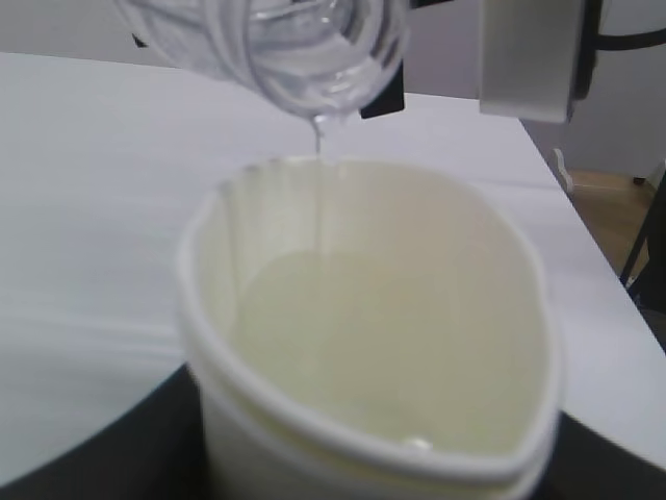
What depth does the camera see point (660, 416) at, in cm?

Close to 20.0 cm.

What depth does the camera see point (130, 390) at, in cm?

Close to 19.0 cm.

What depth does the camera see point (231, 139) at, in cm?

Close to 38.2 cm.

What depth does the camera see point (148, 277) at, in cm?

Close to 24.4 cm.

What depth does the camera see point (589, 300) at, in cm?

Close to 25.8 cm.

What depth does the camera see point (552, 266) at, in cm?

Close to 27.9 cm.

